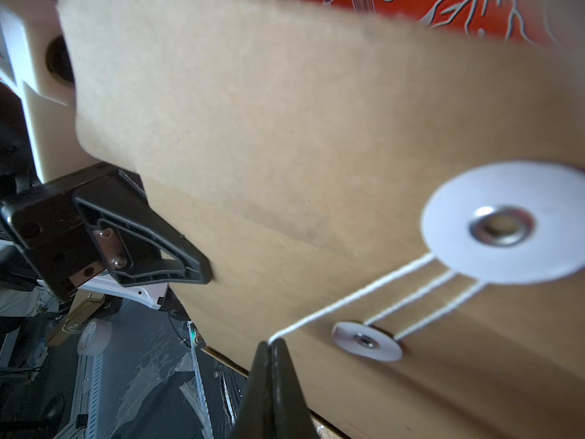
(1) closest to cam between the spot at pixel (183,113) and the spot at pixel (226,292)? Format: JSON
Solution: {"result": "spot at pixel (183,113)"}
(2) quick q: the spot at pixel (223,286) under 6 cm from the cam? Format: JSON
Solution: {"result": false}
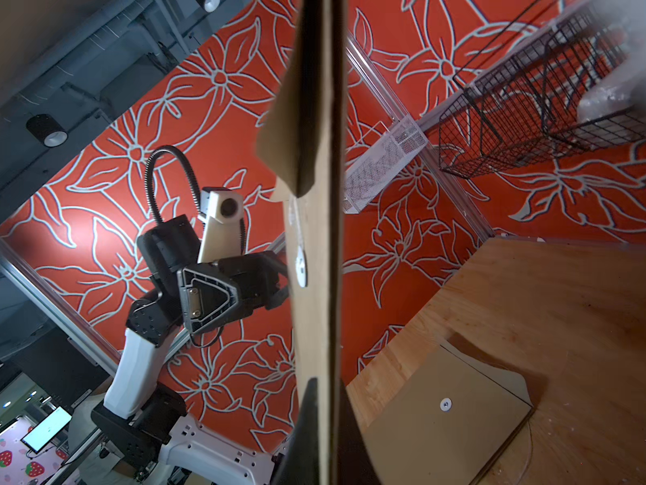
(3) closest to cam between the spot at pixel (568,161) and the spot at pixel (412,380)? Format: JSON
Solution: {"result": "spot at pixel (568,161)"}
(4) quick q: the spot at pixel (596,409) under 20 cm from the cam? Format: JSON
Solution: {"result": false}
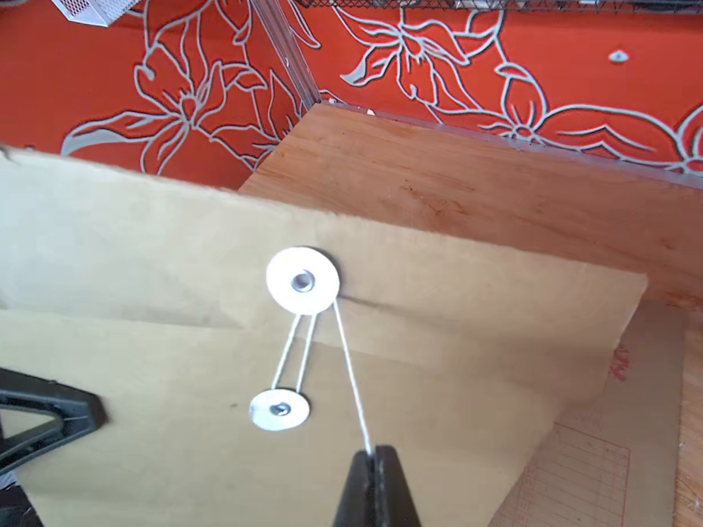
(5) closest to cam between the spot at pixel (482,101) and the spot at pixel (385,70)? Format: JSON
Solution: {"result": "spot at pixel (482,101)"}
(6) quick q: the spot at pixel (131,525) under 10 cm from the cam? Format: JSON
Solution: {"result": false}
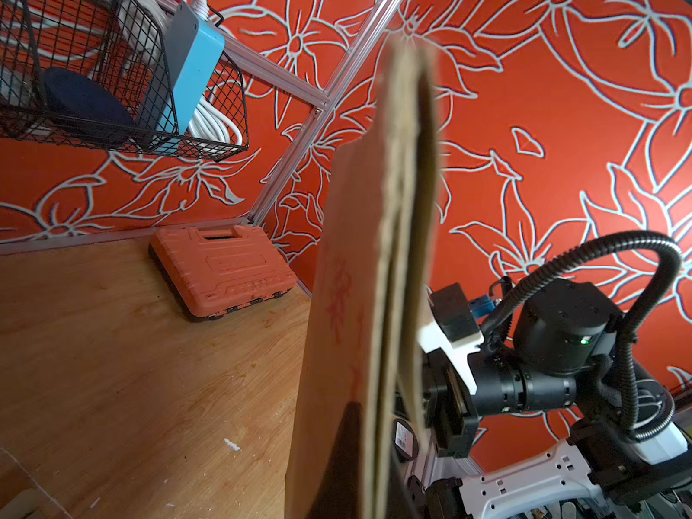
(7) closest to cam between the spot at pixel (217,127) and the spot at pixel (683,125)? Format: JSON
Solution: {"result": "spot at pixel (217,127)"}
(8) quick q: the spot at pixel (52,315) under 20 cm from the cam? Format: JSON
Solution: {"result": false}
